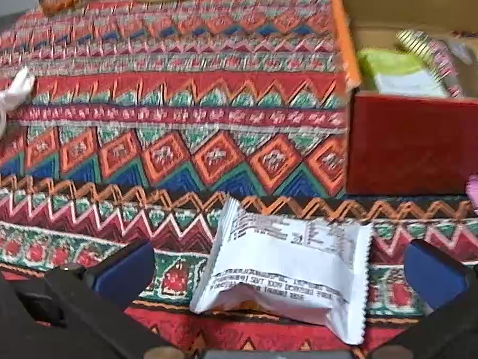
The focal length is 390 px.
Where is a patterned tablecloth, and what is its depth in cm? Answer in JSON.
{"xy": [182, 90], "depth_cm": 30.5}
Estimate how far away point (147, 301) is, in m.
0.17
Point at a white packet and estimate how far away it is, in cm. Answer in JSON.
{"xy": [292, 274], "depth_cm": 15.1}
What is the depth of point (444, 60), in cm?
27.3
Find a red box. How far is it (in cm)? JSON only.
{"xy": [470, 148], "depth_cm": 18.4}
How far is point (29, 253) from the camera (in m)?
0.19
